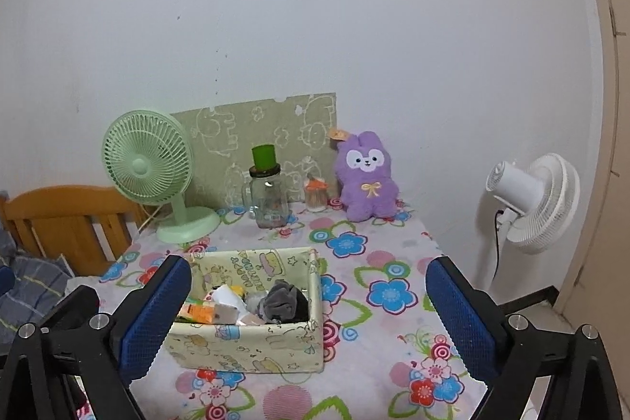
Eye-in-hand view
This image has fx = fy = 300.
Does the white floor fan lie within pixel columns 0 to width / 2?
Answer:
no
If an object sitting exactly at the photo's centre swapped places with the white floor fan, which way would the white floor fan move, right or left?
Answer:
left
